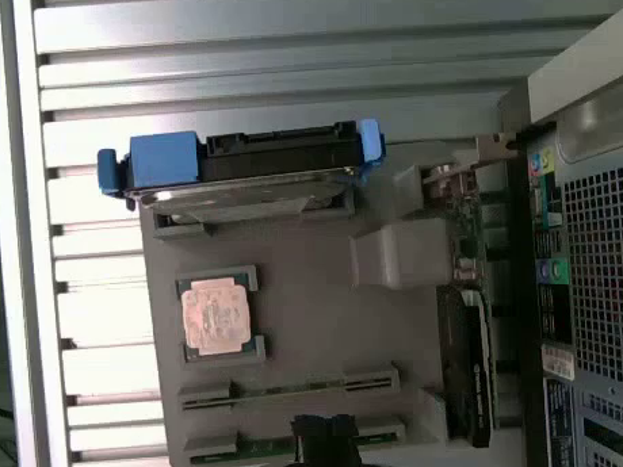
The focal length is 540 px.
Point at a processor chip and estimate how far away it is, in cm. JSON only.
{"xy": [216, 309], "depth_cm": 34.2}
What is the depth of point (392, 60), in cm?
36.7
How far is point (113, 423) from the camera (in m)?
0.364
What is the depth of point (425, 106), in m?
0.360
